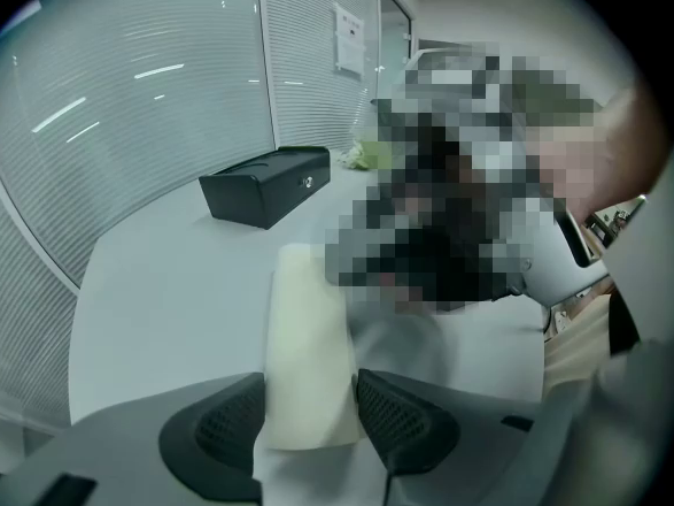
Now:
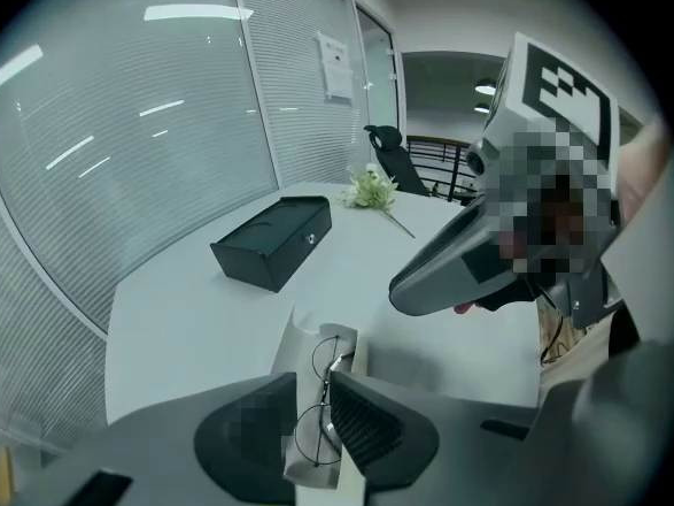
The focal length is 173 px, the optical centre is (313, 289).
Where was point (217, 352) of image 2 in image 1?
[193, 285]
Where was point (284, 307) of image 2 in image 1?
[274, 245]
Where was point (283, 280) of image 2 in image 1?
[275, 217]
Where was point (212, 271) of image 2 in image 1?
[199, 215]
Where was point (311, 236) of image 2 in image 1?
[309, 179]
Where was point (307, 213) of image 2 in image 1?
[306, 158]
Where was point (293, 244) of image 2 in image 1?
[289, 182]
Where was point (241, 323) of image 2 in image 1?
[224, 257]
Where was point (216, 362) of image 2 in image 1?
[190, 296]
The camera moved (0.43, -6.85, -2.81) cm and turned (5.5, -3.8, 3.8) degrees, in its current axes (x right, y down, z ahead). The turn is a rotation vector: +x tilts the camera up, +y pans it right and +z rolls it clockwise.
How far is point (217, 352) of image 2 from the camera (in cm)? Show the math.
Match in image 1: (193, 285)
Lens distortion: too large to triangulate
Depth ≈ 22.7 cm
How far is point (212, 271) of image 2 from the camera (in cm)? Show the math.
Match in image 1: (199, 215)
Lens distortion: too large to triangulate
Depth ≈ 37.9 cm
